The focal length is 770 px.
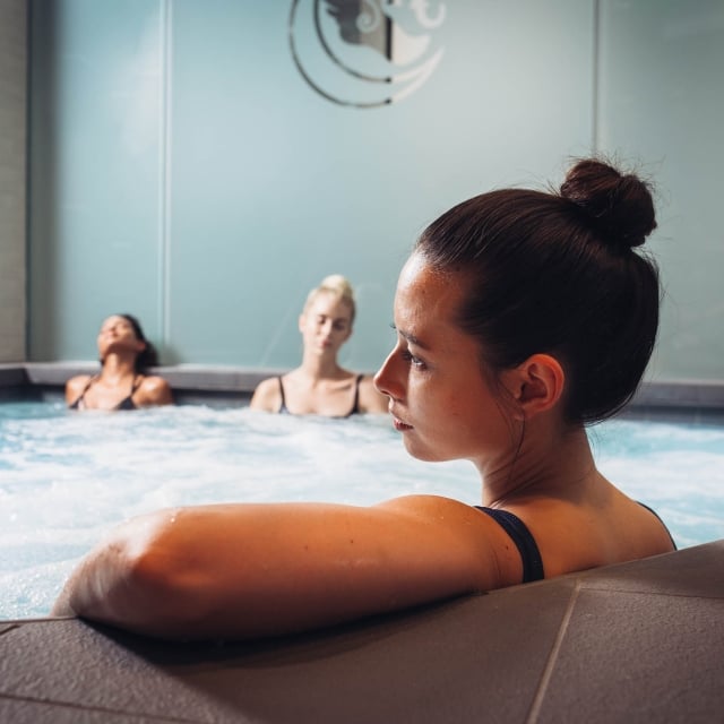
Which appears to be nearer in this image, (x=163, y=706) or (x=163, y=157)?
(x=163, y=706)

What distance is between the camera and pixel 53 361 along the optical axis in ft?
23.1

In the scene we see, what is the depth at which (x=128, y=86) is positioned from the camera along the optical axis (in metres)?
6.79

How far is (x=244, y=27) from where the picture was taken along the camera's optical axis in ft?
21.1

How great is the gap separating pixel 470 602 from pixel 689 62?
18.4ft

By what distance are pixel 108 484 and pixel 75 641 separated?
85.7 inches

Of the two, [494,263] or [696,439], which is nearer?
[494,263]

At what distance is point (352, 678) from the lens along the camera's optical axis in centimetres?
75

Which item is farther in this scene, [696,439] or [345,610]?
[696,439]

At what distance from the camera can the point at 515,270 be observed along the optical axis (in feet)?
3.59

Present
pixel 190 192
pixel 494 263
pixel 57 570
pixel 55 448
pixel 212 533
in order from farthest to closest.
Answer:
pixel 190 192
pixel 55 448
pixel 57 570
pixel 494 263
pixel 212 533

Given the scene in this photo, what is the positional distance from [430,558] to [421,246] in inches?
20.2

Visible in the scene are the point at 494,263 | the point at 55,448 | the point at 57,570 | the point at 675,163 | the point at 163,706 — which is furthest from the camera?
the point at 675,163

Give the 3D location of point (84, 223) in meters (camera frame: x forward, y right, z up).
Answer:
(6.95, -2.51, 1.25)

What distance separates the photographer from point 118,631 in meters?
0.84

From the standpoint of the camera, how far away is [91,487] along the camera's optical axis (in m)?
2.83

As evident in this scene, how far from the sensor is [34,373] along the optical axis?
6.25 m

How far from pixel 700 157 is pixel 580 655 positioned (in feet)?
18.0

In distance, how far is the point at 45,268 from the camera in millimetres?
7047

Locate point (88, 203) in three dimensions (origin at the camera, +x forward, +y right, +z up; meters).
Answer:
(6.94, -2.46, 1.43)

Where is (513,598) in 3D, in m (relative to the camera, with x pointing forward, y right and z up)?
(0.96, 0.19, -0.29)

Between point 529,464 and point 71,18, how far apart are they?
708cm

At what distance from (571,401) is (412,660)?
541 millimetres
